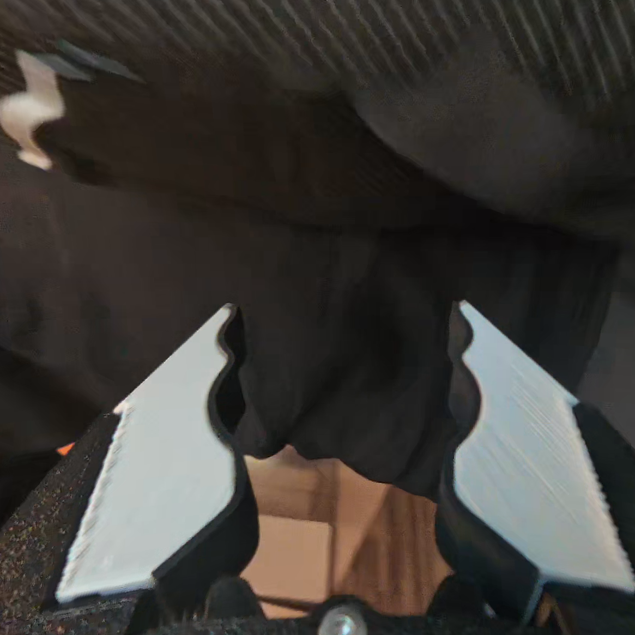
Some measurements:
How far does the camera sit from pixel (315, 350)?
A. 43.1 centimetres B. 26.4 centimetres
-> B
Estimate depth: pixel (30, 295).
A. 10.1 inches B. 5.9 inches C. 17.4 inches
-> A
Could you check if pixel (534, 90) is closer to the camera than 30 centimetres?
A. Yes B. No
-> A
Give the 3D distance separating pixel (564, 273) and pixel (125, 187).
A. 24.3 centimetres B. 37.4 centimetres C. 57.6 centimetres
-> A
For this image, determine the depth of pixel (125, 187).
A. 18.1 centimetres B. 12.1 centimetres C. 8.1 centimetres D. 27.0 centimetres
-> A
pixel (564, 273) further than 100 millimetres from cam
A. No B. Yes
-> B
